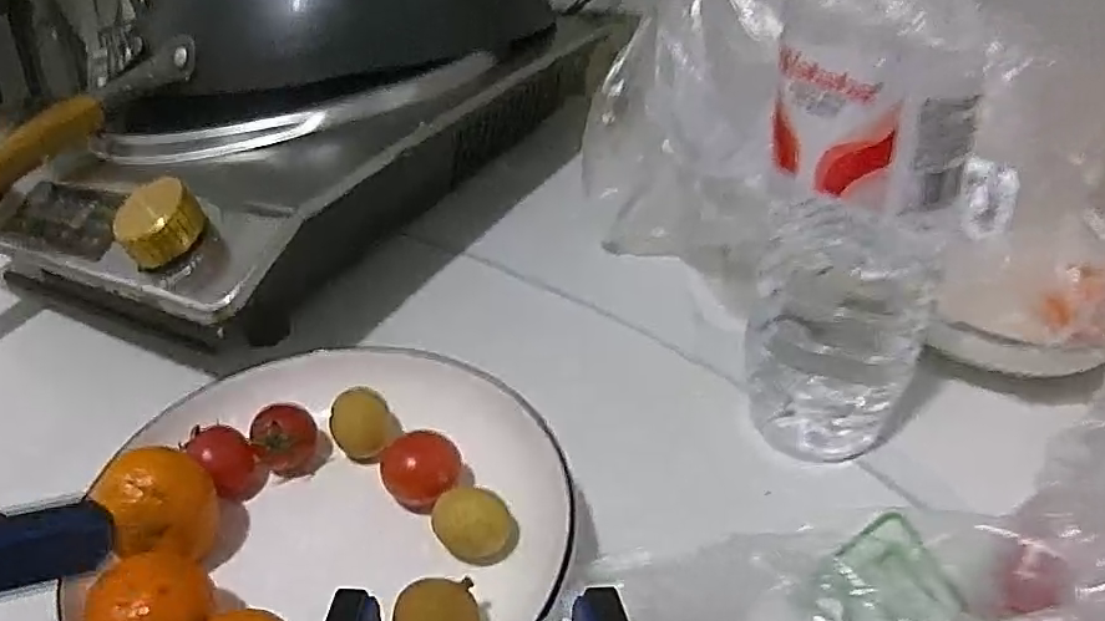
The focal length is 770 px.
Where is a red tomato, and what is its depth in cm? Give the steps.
Location: (419, 467)
Opposite edges: (392, 495), (447, 439)
Span in pixels = √((447 − 392)² + (495 − 439)²) = 78 px
Actual span ≈ 2.7 cm
Depth = focal length × actual span ÷ span in pixels = 770 × 2.7 ÷ 78 = 26.7 cm
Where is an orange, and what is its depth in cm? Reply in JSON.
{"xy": [156, 495], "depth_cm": 23.7}
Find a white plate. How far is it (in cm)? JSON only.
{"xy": [329, 529], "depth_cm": 27.0}
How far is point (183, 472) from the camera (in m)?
0.246
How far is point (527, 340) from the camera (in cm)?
35.6
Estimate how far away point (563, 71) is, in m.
0.509
